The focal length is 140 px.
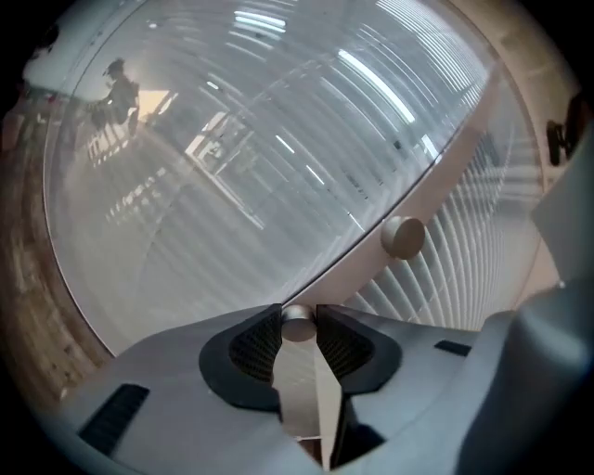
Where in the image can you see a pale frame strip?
(436,176)

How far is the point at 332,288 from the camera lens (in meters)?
0.103

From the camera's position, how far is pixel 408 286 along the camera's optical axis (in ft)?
0.417

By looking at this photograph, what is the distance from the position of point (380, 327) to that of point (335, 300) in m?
0.044

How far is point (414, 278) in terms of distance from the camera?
0.126 m

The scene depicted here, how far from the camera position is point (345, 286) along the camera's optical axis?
0.103 m

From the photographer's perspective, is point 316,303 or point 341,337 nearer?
point 341,337

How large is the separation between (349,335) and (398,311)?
4.45 inches

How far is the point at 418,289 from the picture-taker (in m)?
0.129

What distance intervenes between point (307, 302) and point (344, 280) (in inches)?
1.32

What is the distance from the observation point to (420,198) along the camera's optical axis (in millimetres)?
93

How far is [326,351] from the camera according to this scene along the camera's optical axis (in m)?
0.081

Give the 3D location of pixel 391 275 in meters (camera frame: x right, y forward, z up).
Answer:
(0.094, 0.124, -0.037)

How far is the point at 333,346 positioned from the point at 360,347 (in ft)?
0.075

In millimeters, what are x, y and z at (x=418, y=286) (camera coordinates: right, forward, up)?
(139, 128, -55)

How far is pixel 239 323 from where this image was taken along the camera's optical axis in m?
0.068
